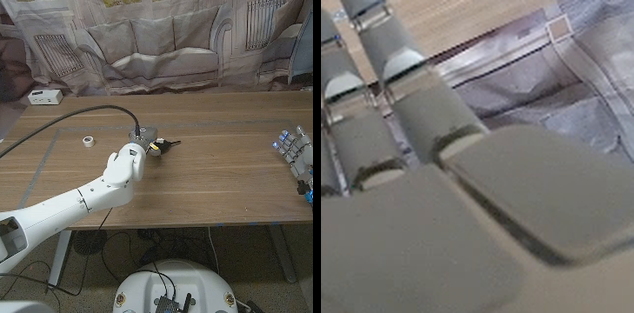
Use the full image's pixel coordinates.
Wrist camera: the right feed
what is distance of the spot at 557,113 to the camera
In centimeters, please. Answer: 56.8 centimeters.
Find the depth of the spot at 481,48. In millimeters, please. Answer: 570 millimeters.
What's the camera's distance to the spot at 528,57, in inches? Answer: 22.7 inches.
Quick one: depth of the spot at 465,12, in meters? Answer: 0.427 meters.
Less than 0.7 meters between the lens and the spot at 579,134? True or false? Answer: True.
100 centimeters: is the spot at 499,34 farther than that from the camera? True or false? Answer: False.
